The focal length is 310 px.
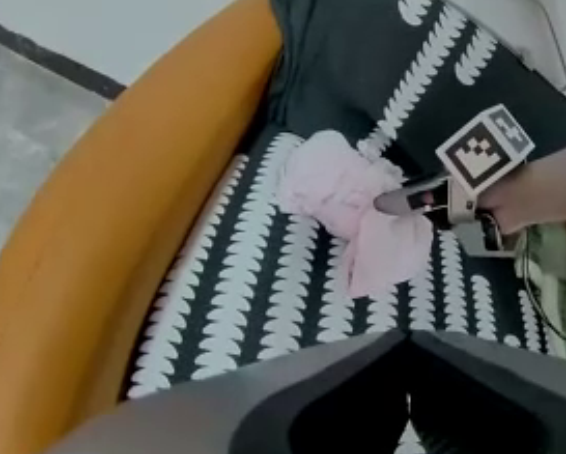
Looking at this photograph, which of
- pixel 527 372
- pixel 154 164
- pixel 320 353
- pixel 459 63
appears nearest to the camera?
pixel 527 372

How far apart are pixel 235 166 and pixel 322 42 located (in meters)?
0.233

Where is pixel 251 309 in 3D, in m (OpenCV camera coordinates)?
(-0.040, 0.101, 0.401)

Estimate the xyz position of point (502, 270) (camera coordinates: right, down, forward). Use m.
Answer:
(0.415, 0.100, 0.508)

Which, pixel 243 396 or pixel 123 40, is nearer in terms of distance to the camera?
pixel 243 396

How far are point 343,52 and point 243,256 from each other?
0.331 meters

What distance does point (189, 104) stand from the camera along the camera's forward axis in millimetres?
321

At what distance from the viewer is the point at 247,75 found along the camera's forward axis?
1.243ft

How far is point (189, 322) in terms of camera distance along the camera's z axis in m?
0.387

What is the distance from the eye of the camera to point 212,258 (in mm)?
424

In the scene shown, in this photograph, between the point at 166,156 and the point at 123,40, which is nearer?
the point at 166,156

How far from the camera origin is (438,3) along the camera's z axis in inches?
14.18

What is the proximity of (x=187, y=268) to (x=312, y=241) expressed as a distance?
16.8 centimetres

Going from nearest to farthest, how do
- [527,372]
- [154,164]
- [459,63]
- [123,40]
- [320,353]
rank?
1. [527,372]
2. [320,353]
3. [154,164]
4. [459,63]
5. [123,40]

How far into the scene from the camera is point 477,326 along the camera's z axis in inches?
17.17

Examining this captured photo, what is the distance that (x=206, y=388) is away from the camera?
8.3 centimetres

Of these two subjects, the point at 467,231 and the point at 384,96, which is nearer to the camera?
the point at 467,231

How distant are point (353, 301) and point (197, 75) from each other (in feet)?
1.110

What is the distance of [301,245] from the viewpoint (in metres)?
0.451

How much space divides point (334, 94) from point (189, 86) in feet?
0.829

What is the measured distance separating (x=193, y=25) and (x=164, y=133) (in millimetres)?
412

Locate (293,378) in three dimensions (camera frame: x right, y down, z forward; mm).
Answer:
(1, 40, 83)

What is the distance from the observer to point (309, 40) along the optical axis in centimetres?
43.1
